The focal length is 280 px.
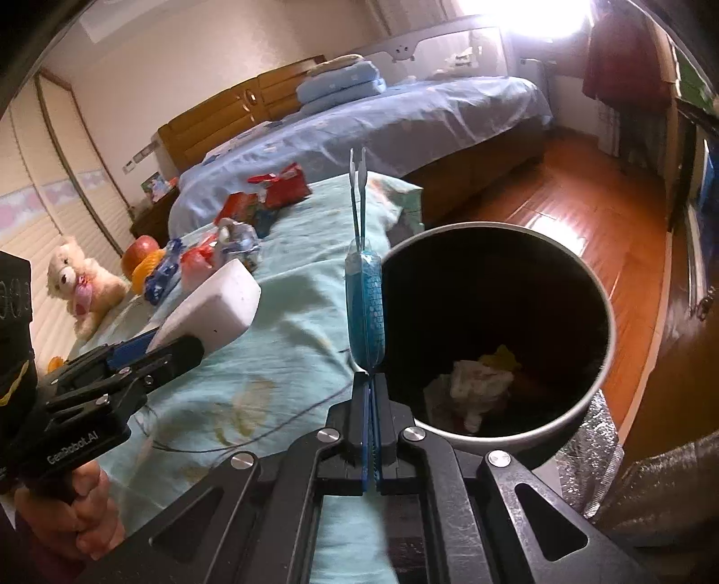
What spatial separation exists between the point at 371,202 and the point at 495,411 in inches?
10.69

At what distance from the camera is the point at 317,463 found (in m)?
0.067

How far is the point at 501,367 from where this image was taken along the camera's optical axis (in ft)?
0.941

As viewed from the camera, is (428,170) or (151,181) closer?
(428,170)

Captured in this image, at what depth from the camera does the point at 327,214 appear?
29.3cm

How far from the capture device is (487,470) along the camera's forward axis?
61 millimetres

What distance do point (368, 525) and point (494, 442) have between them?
0.073m

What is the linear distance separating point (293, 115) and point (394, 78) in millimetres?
854

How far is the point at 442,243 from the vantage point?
24.7cm

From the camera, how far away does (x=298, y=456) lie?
68 millimetres

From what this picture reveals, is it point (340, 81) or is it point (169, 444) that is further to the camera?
point (340, 81)

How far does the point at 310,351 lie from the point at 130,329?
342 millimetres

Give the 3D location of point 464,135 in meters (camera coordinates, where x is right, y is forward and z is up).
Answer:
(0.341, 0.772, 0.593)

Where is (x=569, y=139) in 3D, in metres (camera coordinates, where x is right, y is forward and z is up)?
(1.497, 1.330, 1.242)

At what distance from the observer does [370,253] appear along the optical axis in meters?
0.109

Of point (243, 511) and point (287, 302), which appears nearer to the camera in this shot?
point (243, 511)

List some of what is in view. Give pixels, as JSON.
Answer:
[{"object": "teddy bear", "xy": [86, 287]}]

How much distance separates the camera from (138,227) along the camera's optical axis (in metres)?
1.550
